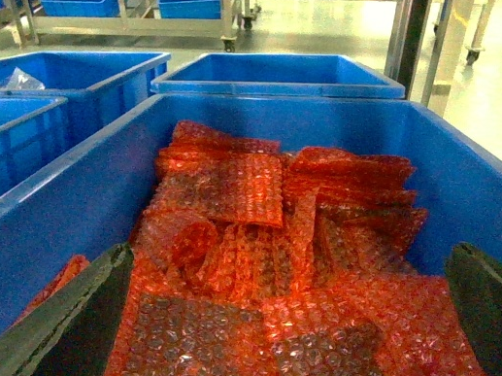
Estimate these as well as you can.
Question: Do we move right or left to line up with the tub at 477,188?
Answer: Right

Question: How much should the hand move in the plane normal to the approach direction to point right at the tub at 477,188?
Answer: Right: 6.9 inches, down: 4.2 inches

